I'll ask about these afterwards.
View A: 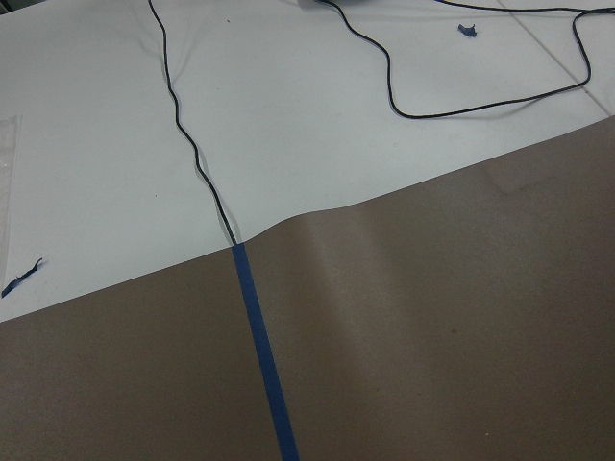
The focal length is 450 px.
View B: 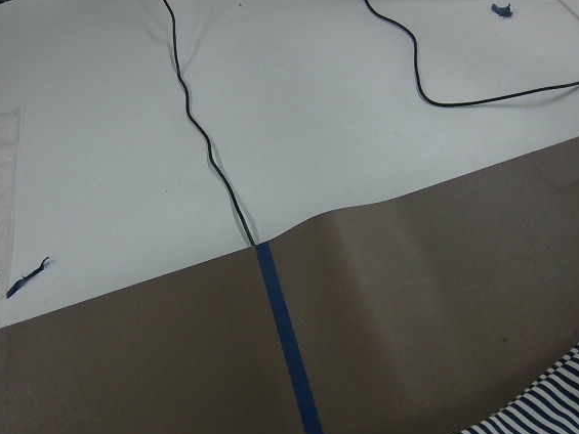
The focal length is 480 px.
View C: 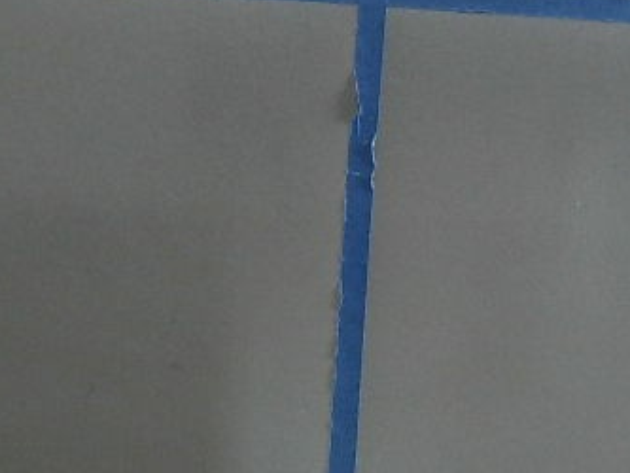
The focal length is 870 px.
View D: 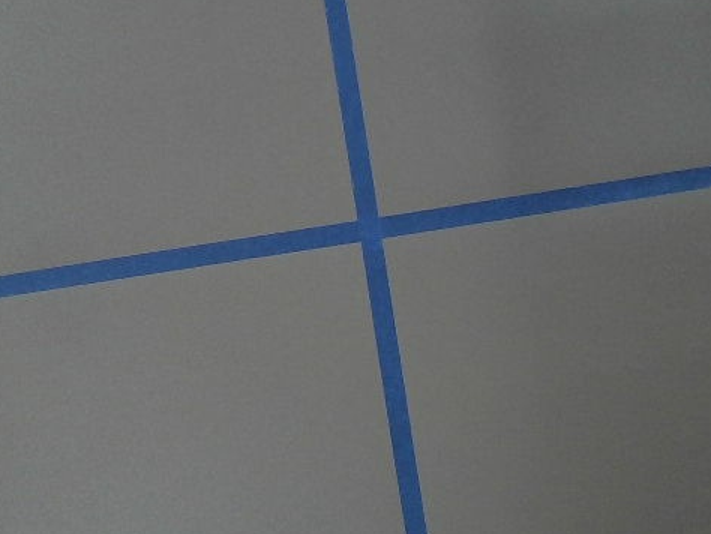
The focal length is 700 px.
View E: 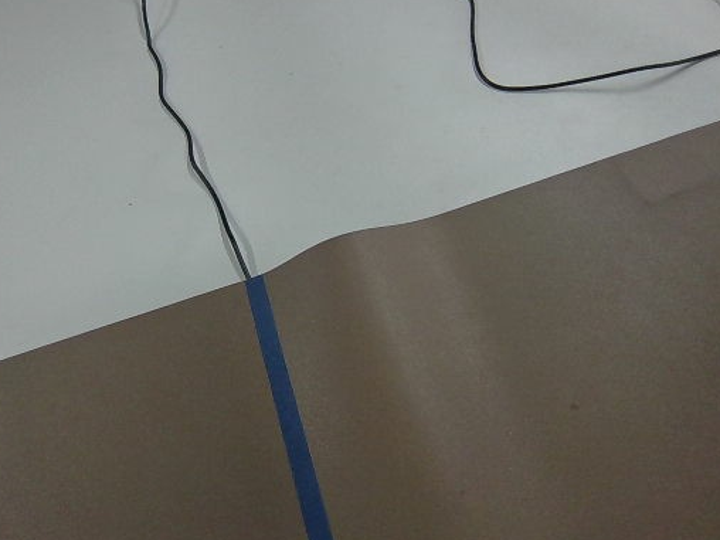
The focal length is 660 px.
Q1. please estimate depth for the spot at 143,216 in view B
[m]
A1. Looking through the camera, the spot at 143,216 in view B is about 0.510 meters away.

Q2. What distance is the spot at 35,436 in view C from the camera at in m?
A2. The camera is separated from the spot at 35,436 in view C by 0.327 meters.

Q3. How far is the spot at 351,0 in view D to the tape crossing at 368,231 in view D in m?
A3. A straight line from the spot at 351,0 in view D to the tape crossing at 368,231 in view D would be 0.107 meters long.

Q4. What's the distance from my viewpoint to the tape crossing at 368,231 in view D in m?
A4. The tape crossing at 368,231 in view D is at a depth of 0.329 meters.

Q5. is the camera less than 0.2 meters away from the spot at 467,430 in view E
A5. No.

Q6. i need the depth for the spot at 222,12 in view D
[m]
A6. The range from the camera to the spot at 222,12 in view D is 0.325 meters.

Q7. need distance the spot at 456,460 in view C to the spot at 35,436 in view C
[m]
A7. In the real scene, the spot at 456,460 in view C and the spot at 35,436 in view C are separated by 0.154 meters, point to point.

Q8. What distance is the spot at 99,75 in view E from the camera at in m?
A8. The estimated depth of the spot at 99,75 in view E from the camera is 0.598 meters.

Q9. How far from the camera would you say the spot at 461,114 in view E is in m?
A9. The range from the camera to the spot at 461,114 in view E is 0.519 meters.

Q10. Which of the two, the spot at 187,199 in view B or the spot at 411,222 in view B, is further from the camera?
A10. Of the pair the spot at 187,199 in view B and the spot at 411,222 in view B, the one farther out is the spot at 187,199 in view B.

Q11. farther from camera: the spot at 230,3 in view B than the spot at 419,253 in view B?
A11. Yes.

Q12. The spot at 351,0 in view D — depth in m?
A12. The camera is separated from the spot at 351,0 in view D by 0.325 meters.

